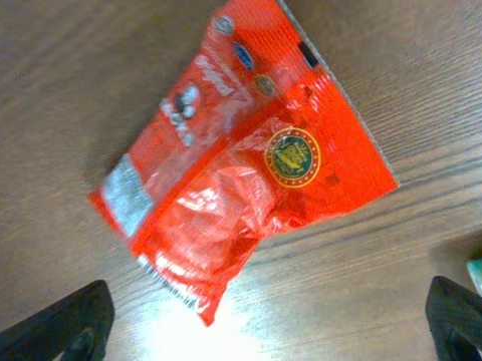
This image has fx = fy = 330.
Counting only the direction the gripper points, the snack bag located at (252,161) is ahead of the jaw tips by 2.5 inches.
